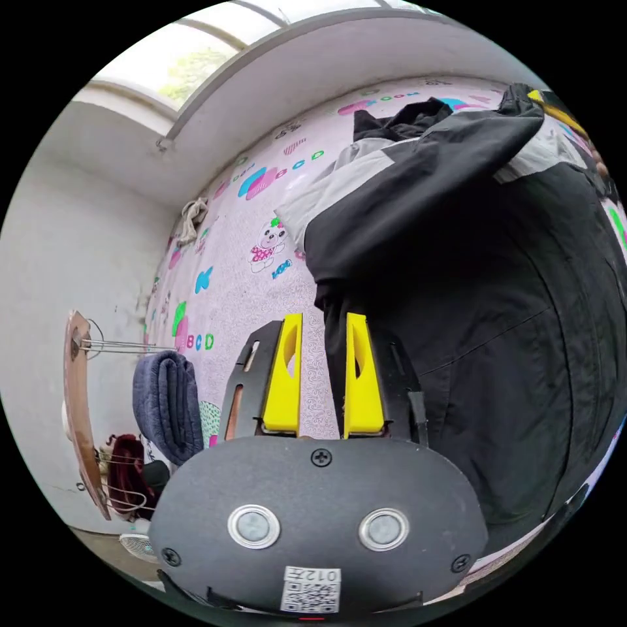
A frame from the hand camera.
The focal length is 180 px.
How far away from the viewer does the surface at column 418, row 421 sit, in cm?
6.0
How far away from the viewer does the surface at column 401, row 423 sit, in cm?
6.1
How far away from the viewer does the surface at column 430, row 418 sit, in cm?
16.4
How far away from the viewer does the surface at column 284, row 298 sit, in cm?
32.6
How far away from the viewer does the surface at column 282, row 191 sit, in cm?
43.7
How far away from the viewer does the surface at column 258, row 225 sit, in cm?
44.2
